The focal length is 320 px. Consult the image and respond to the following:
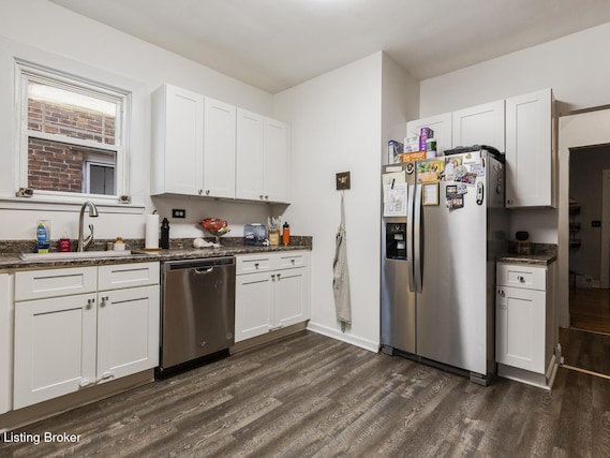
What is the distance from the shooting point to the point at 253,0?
2349 mm

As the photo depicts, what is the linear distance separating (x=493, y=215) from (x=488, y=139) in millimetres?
762

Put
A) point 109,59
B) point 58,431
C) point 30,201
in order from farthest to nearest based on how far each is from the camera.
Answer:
point 109,59 > point 30,201 > point 58,431

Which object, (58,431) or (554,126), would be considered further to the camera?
(554,126)

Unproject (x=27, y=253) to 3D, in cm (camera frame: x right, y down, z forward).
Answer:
(-193, 17, 223)

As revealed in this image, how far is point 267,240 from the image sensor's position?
3.62 metres

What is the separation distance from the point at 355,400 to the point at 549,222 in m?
2.24

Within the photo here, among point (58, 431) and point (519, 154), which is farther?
point (519, 154)

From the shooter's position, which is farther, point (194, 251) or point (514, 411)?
point (194, 251)

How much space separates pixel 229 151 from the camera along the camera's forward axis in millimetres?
3230

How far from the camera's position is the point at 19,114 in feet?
7.60

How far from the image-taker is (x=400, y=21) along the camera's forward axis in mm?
2599

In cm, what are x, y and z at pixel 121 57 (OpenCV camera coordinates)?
(-158, -148, 278)

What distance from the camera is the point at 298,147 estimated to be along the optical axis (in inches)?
148

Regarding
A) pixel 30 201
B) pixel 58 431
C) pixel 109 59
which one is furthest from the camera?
pixel 109 59

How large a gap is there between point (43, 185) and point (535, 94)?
3895 millimetres

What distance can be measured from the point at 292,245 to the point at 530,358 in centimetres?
239

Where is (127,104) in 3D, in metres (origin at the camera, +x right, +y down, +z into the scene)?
(-1.57, -1.10, 2.84)

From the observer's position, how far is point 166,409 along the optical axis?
79.3 inches

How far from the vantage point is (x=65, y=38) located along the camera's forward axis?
8.11ft

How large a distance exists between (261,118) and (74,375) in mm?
2758

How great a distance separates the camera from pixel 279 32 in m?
2.76

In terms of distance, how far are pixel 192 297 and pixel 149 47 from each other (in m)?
2.30
